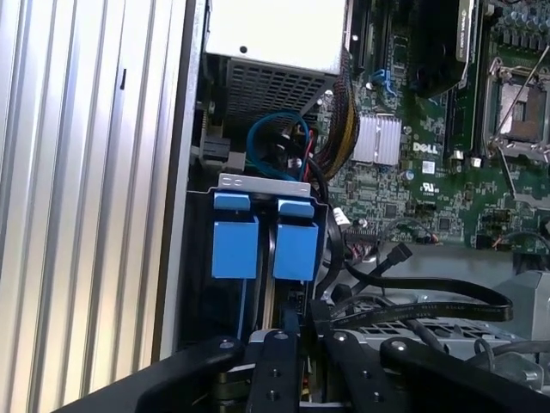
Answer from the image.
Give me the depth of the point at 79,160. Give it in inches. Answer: 11.4 inches.
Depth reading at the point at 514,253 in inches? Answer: Approximately 14.0 inches.
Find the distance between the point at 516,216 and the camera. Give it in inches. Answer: Approximately 13.4 inches.
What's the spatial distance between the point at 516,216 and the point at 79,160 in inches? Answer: It comes to 16.5 inches.
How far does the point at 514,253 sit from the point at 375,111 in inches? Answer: Estimated: 8.5 inches.
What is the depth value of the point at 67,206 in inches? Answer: 11.4 inches.
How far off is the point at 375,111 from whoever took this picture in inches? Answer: It's roughly 12.3 inches from the lens.
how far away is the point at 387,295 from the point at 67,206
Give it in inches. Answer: ~11.6 inches
